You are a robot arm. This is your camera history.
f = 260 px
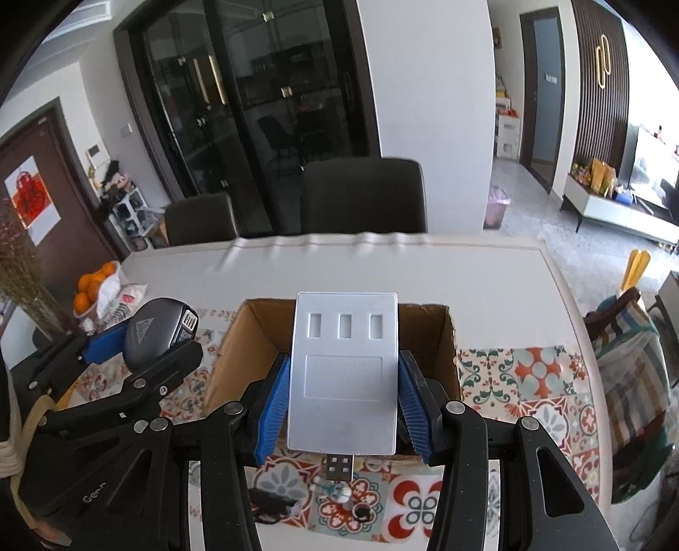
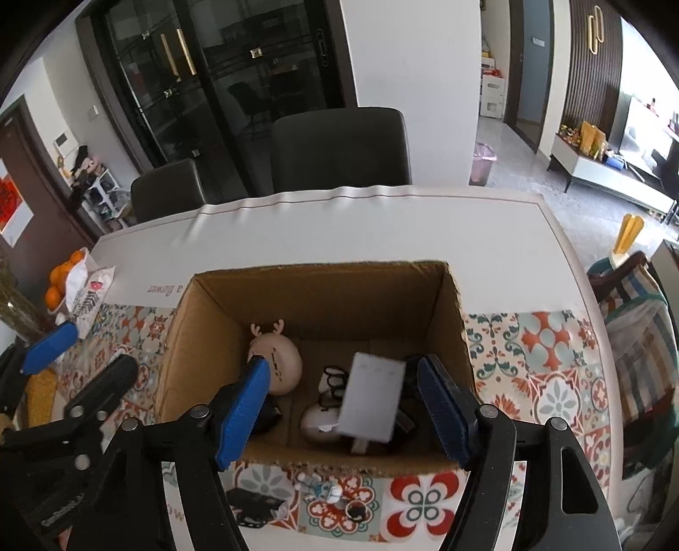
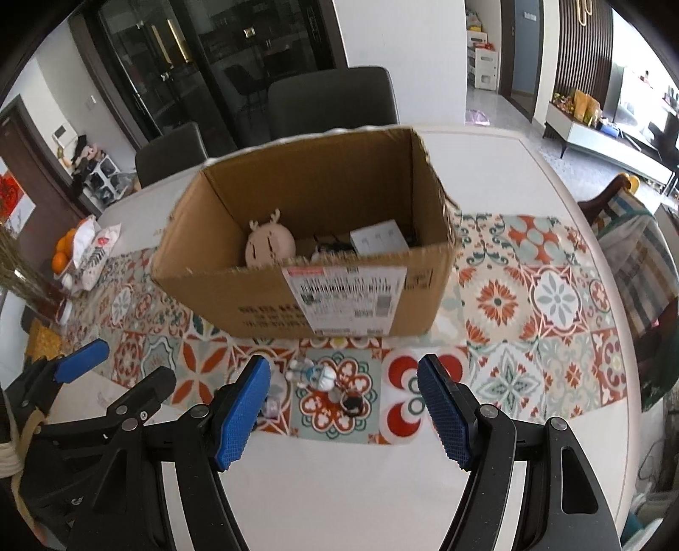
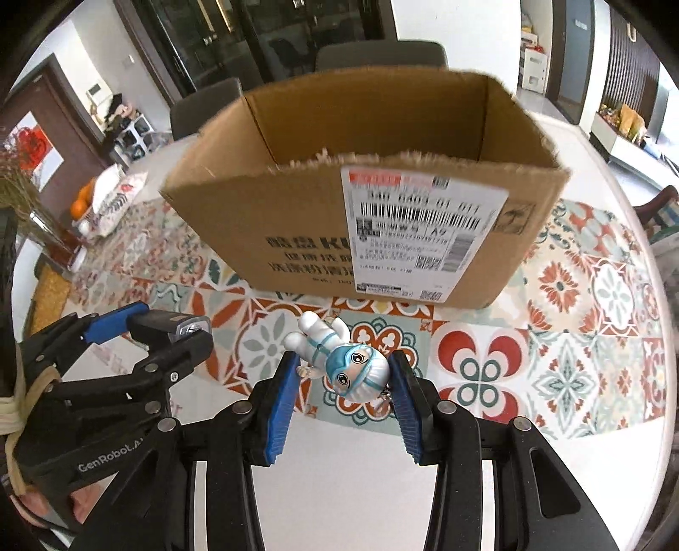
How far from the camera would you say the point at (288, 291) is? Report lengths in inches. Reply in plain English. The camera's distance to the point at (288, 291) comes out to 9.9 inches.
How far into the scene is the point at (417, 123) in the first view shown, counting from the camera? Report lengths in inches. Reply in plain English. Relative to the camera, the point at (417, 123) in the first view shown sits at a depth of 41.4 inches.
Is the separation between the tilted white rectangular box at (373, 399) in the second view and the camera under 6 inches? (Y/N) N
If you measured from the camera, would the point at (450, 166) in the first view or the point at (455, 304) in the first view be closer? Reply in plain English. Between the point at (450, 166) in the first view and the point at (455, 304) in the first view, the one closer to the camera is the point at (455, 304) in the first view.
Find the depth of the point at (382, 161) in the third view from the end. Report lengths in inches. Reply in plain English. Seen from the camera, the point at (382, 161) in the third view from the end lies at a depth of 24.0 inches.
